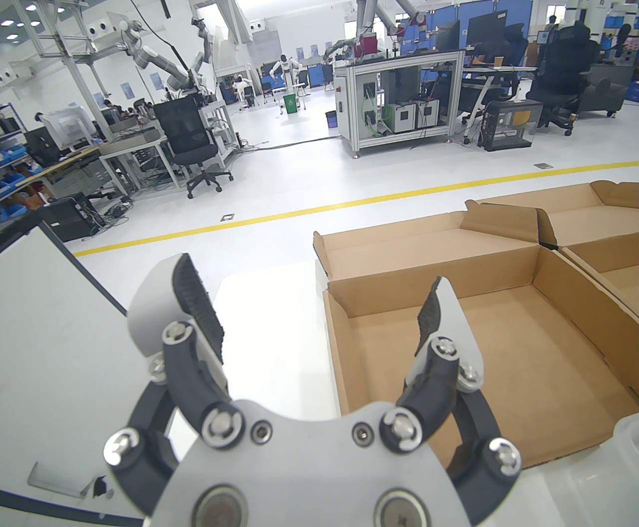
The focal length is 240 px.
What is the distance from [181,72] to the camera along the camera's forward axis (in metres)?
2.76

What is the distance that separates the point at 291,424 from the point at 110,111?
4.87m

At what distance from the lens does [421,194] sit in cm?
201.9

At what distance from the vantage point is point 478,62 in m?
2.42

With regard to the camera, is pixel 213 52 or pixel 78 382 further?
pixel 213 52

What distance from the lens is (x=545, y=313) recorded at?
0.31 meters

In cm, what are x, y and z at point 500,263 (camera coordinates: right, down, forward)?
(27.2, -0.5, 33.4)

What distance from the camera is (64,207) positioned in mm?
2356

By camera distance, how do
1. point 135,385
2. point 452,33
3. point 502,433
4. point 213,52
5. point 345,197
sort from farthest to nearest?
point 213,52 > point 452,33 > point 345,197 > point 135,385 > point 502,433

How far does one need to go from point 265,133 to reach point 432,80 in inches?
110.67

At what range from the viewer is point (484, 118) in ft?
7.97

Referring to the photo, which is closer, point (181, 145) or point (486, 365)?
point (486, 365)

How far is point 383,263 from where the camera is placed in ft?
1.23

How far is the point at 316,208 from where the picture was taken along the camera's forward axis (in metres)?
2.14

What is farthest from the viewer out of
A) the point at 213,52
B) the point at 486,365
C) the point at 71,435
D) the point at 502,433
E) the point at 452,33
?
the point at 213,52

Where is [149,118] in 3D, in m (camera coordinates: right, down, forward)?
(-2.208, -2.026, 3.105)

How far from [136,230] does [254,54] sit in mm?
5555

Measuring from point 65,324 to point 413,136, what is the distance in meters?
3.40

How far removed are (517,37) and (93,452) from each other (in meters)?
4.79

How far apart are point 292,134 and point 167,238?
3008mm

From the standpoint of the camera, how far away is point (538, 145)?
7.820 ft

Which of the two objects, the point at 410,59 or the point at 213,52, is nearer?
the point at 410,59

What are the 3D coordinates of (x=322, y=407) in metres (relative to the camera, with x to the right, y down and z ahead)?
(0.013, 0.171, 0.285)
